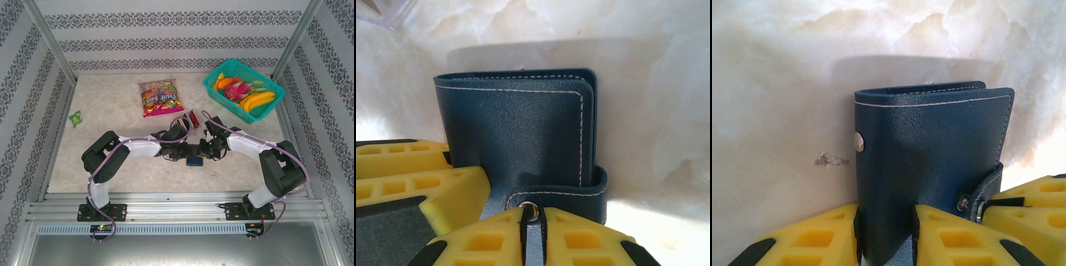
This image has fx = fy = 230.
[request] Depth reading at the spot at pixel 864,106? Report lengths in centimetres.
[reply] 7.1cm.
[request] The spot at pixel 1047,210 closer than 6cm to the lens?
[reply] No
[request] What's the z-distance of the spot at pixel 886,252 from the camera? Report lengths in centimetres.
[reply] About 8.6cm.
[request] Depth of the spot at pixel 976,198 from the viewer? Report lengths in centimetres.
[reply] I'd say 10.1cm.
